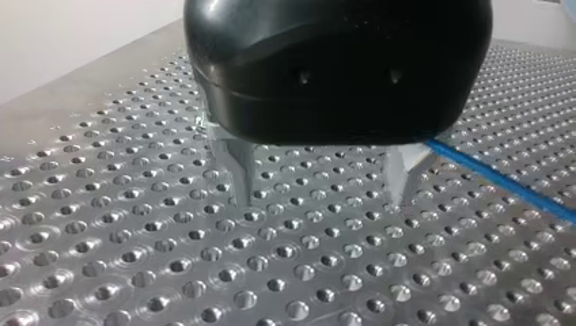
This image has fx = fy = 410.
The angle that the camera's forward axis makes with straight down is 60°.
